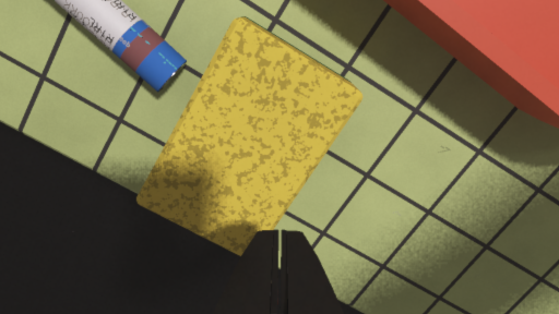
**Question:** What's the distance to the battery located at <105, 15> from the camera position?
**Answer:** The camera sees the battery located at <105, 15> at a depth of 6 in.

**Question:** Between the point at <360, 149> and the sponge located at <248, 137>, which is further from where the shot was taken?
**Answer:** For the sponge located at <248, 137> versus the point at <360, 149>, the deeper object is the point at <360, 149>.

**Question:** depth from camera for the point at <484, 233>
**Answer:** The point at <484, 233> sits 8 in from the camera.

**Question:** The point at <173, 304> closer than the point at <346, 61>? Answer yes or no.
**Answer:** No.

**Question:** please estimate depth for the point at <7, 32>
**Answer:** The camera sees the point at <7, 32> at a depth of 7 in.

